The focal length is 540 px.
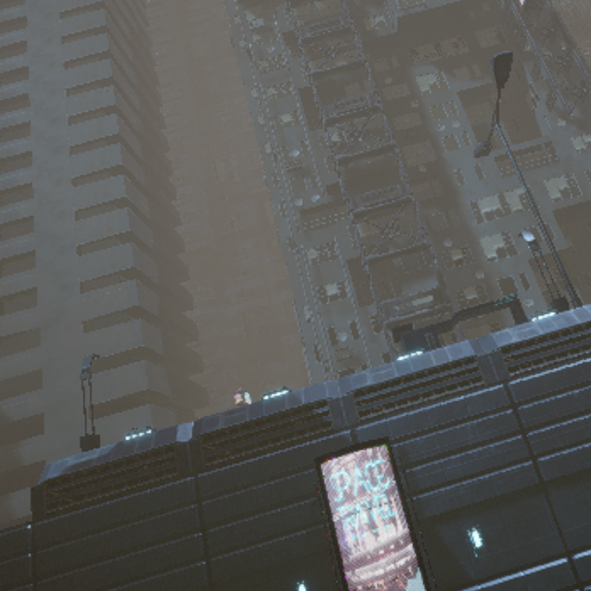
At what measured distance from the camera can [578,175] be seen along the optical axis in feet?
120

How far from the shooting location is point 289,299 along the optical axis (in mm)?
72225

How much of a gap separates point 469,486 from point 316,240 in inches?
913

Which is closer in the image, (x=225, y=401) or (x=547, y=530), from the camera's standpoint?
(x=547, y=530)

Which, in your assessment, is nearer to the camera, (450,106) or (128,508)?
(128,508)

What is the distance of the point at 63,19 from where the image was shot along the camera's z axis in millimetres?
50689

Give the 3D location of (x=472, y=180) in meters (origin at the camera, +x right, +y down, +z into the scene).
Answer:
(13.10, -8.45, 38.02)

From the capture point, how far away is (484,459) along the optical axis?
1906 centimetres

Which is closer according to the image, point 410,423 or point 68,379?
point 410,423

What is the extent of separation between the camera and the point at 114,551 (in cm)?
2084

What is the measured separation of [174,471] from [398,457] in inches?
335

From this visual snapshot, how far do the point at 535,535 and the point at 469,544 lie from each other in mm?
2291

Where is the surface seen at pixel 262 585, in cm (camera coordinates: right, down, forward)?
(-97, 985, 1962)

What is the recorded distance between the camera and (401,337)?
23.9 metres

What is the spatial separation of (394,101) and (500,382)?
28.4m

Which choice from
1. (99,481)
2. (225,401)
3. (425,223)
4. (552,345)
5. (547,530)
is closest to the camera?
(547,530)

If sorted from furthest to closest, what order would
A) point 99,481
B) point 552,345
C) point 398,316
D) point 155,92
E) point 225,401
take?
point 225,401 > point 155,92 > point 398,316 > point 99,481 > point 552,345

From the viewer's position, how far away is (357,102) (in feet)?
132

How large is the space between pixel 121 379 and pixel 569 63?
38834 millimetres

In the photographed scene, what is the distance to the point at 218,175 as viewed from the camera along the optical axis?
7947 cm

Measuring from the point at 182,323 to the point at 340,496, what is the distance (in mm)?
30562

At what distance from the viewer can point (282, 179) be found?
41.1 metres

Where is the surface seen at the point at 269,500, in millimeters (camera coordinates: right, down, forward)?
(-784, 7245, 20234)
